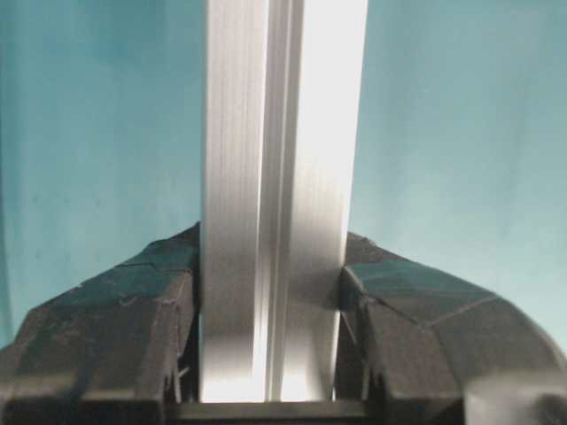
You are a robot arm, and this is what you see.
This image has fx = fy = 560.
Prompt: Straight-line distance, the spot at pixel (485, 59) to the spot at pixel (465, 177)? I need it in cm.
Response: The segment joining the spot at pixel (485, 59) and the spot at pixel (465, 177) has a length of 7.3 centimetres.

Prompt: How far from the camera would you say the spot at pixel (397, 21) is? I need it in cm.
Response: The spot at pixel (397, 21) has a depth from the camera of 33.5 centimetres.

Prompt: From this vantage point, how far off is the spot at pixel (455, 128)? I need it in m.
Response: The spot at pixel (455, 128) lies at roughly 0.352 metres from the camera.

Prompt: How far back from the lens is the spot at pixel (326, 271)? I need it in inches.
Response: The spot at pixel (326, 271) is at a depth of 4.5 inches.

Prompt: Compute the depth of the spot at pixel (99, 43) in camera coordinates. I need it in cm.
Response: The distance between the lens and the spot at pixel (99, 43) is 33.5 centimetres.

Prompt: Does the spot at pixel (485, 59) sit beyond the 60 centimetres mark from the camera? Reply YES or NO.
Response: NO

